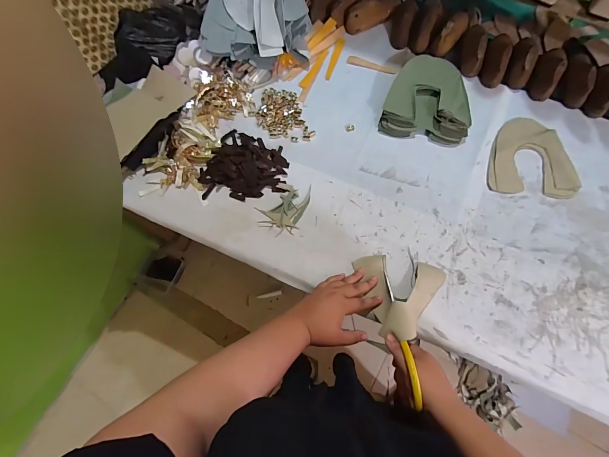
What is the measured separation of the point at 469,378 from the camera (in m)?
1.170

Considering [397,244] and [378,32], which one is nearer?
[397,244]

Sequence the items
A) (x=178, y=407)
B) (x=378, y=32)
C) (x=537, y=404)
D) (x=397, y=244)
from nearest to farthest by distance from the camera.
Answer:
(x=178, y=407), (x=397, y=244), (x=378, y=32), (x=537, y=404)

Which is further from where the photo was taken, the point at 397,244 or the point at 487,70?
the point at 487,70

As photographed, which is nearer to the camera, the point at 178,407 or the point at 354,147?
the point at 178,407

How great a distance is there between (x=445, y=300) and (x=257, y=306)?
90.3 cm

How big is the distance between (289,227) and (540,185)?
49.7 centimetres

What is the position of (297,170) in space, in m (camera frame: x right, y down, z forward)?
(-0.015, -0.118, 0.630)

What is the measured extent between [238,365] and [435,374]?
276 millimetres

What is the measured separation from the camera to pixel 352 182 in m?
0.620

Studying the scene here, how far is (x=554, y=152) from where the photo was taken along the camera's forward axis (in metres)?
0.616

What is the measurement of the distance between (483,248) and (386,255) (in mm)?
181

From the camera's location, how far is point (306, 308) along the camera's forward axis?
0.496 meters

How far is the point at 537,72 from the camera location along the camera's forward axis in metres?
0.649

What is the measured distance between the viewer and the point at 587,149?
61.5 centimetres

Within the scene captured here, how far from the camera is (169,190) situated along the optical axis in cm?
62.1

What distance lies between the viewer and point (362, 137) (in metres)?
0.647

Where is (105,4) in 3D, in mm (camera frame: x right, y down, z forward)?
(-469, -526, 730)

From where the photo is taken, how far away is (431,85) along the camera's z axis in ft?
2.096

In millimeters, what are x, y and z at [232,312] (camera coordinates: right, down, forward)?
(-303, 350, 1303)

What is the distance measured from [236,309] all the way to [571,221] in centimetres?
112.3

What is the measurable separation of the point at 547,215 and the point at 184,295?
4.124 feet

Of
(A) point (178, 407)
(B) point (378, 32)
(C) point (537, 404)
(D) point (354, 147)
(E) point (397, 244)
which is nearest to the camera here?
(A) point (178, 407)
